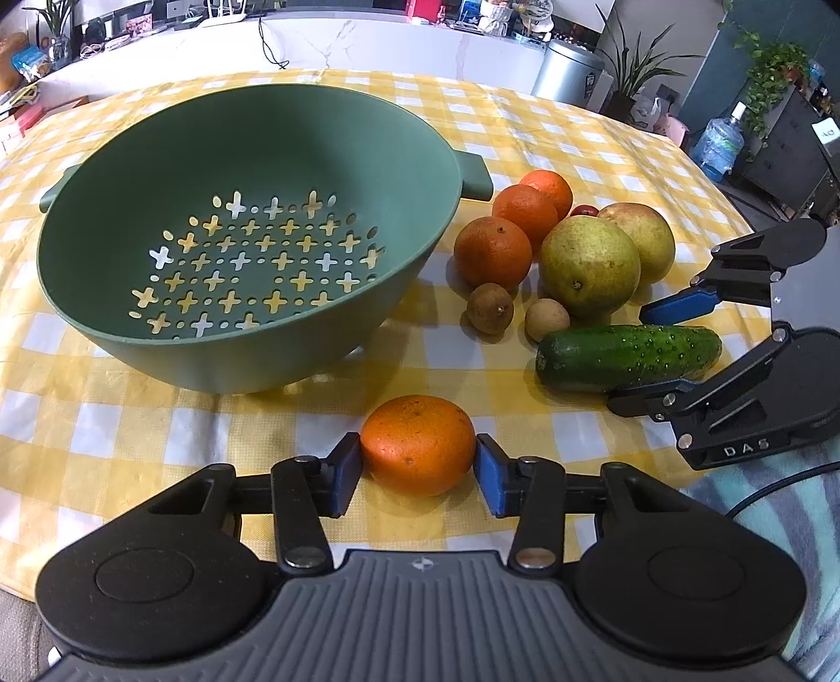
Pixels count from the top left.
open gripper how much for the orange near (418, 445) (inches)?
1.6 in.
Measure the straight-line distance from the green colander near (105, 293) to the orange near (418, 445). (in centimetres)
16.9 cm.
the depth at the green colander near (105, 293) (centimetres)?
14.7 cm.
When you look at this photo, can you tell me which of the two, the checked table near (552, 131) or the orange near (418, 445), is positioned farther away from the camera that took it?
The checked table.
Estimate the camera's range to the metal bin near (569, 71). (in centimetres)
120.0 cm.
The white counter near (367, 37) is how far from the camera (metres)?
1.197 m.
